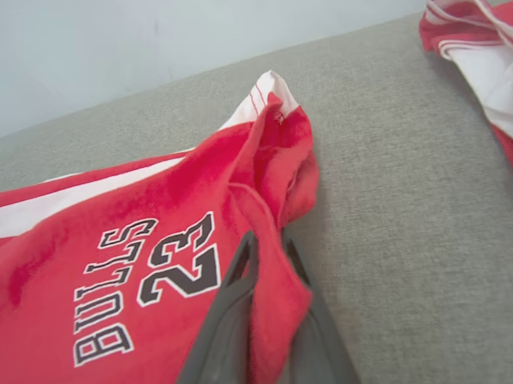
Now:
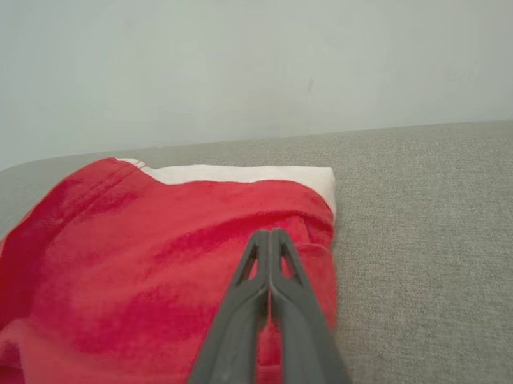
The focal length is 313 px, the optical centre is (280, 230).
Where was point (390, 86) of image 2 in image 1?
[232, 15]
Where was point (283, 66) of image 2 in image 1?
[115, 12]
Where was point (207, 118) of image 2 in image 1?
[60, 86]
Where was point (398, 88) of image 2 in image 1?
[241, 16]
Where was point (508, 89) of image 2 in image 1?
out of view
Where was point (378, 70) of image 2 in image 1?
out of view
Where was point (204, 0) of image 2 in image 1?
out of view
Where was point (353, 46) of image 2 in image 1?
out of view
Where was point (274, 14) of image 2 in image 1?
out of view
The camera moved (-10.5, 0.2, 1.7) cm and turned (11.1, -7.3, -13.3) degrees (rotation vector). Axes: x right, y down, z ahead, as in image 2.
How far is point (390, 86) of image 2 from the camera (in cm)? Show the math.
Same point in image 1: (232, 15)
Lens distortion: small
With the camera's turn undone = (232, 15) rotated by (-11.1, 7.3, 13.3) degrees = (314, 94)
Parallax in x = 314 - 390 = -76 px
Pixels from centre = 314 - 280 = 34 px
Depth = (focal length * move right - pixels from centre * move ahead) / parallax = (313 * (-10.5) - 34 * 1.7) / (-76) = (-3286.5 - 57.8) / (-76) = -3344.3 / (-76) = 44.0 cm
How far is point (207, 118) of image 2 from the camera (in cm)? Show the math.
Same point in image 1: (60, 86)
Lens distortion: too large to triangulate
Depth by eye ~ 54.9 cm
